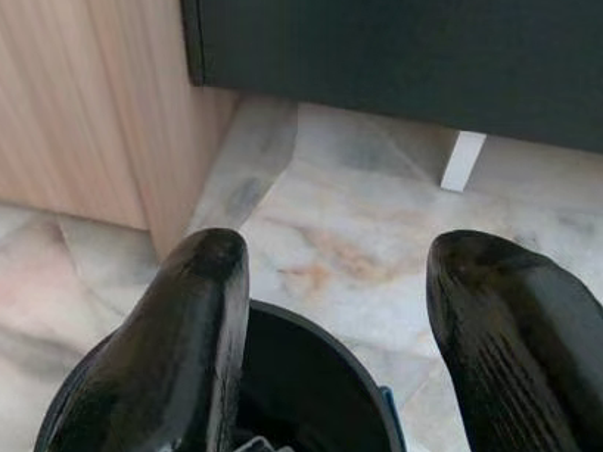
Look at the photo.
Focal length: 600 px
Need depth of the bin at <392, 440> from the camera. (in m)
0.443 metres
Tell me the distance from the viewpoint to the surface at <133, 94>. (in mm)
593 millimetres
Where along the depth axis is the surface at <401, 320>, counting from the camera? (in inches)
32.1 inches
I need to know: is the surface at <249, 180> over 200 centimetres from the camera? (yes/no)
no
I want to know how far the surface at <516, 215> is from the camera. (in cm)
92.0 centimetres
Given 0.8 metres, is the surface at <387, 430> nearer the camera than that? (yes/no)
yes
